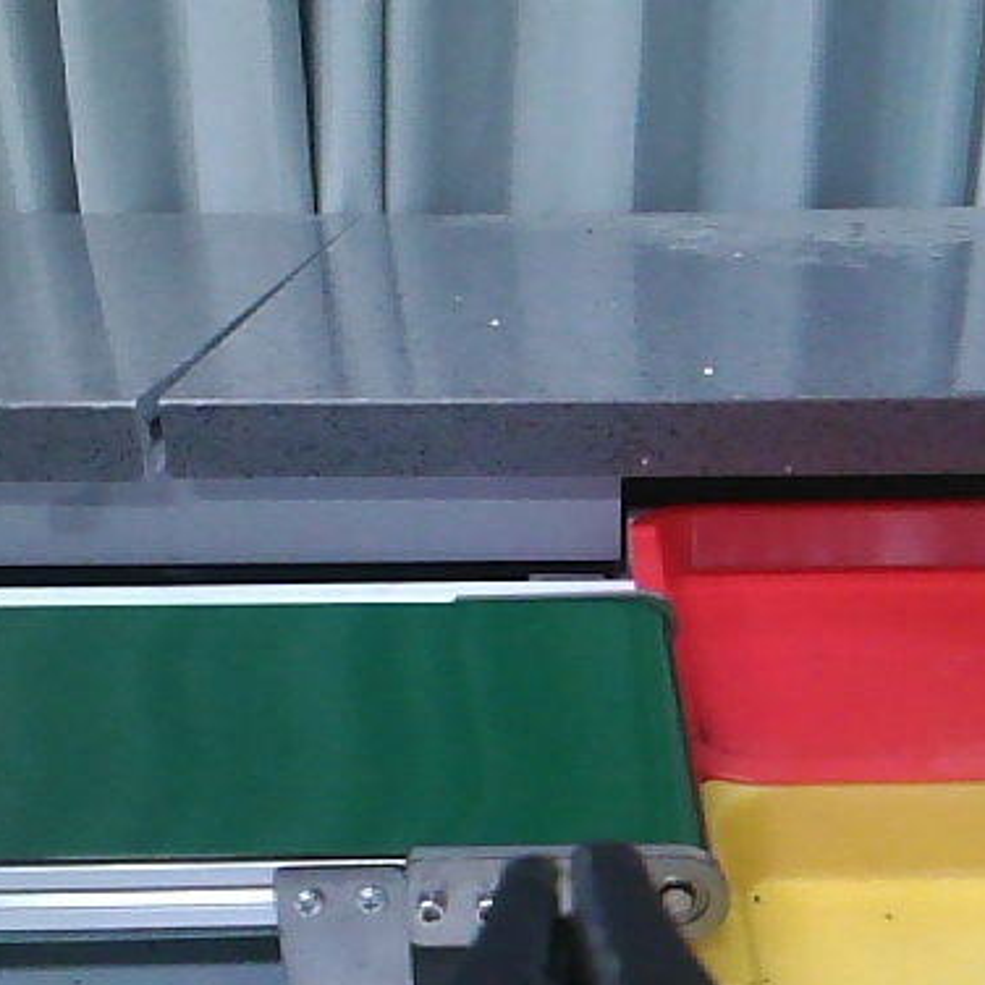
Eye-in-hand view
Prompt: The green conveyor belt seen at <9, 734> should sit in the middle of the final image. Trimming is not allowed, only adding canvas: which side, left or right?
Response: left

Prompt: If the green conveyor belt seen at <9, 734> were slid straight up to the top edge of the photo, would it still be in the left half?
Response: yes

